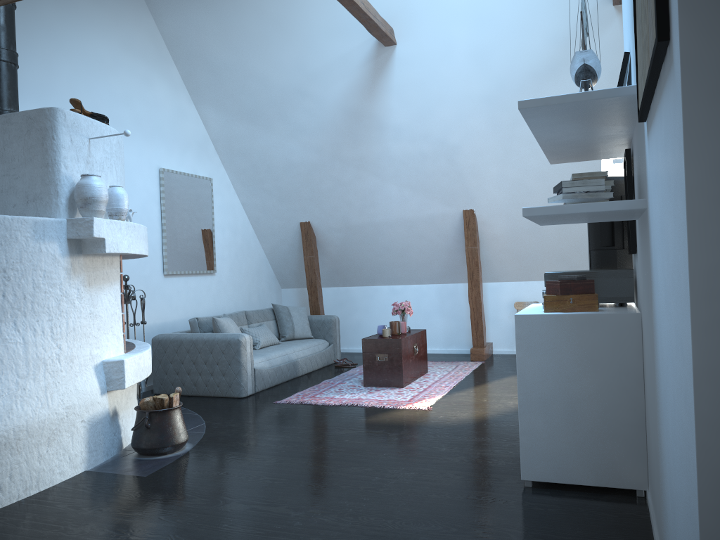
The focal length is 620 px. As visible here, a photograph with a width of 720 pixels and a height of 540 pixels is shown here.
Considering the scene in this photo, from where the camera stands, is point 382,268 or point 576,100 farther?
point 382,268

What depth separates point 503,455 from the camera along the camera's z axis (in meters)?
3.88

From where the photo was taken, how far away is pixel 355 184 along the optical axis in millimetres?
7759

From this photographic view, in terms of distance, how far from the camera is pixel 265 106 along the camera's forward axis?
24.1 ft

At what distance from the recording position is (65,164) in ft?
13.1

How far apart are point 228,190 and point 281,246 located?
113 cm

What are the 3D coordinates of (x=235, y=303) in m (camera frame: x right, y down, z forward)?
(-1.64, 0.44, 8.26)

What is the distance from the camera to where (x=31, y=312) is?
371 centimetres

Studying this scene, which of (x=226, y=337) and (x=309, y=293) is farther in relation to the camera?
(x=309, y=293)

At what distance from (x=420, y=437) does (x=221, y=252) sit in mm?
4470

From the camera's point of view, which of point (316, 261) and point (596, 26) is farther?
point (316, 261)

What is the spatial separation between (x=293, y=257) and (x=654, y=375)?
271 inches

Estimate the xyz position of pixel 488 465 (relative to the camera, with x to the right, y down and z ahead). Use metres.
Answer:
(0.76, 1.16, 3.71)

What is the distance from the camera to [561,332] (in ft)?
10.6

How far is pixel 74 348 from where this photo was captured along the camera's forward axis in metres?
3.96

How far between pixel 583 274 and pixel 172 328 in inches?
193

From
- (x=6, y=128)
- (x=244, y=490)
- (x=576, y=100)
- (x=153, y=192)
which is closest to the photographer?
(x=576, y=100)

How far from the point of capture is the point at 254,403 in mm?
5724

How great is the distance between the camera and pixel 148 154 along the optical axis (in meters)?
6.77

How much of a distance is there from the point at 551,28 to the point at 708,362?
543 cm

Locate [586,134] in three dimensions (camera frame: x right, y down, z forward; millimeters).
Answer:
(1138, -681, 3139)

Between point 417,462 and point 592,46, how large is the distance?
14.3 feet

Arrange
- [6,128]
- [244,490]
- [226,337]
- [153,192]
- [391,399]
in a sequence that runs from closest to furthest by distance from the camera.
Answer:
[244,490] → [6,128] → [391,399] → [226,337] → [153,192]
